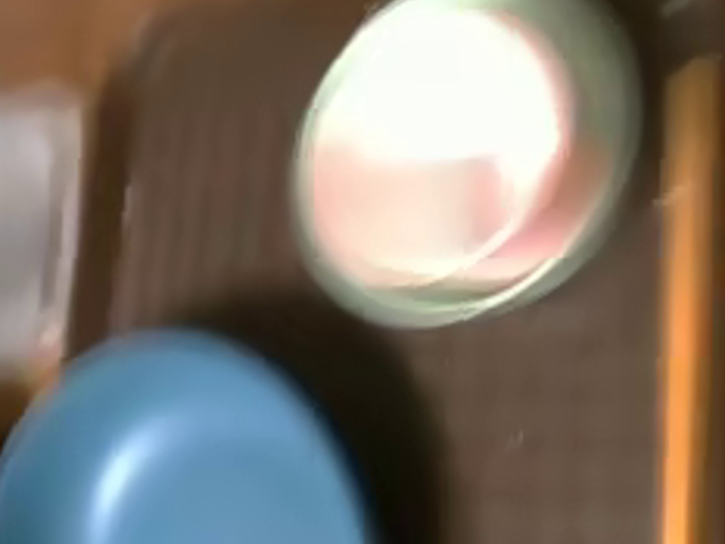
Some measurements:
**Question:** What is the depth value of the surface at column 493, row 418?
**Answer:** 366 millimetres

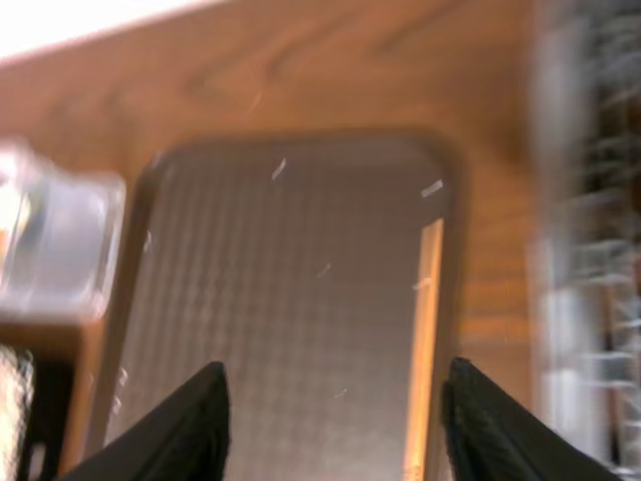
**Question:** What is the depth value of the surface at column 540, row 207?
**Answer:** 298 millimetres

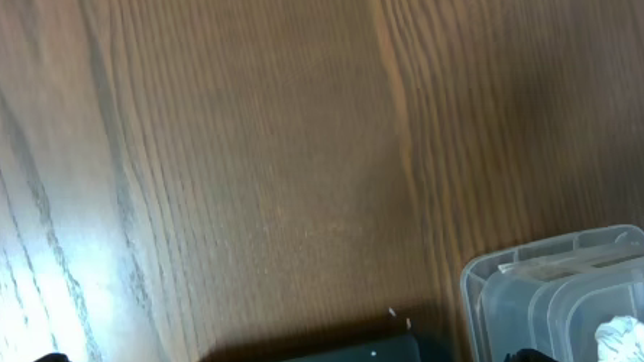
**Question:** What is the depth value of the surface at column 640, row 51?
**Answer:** 367 millimetres

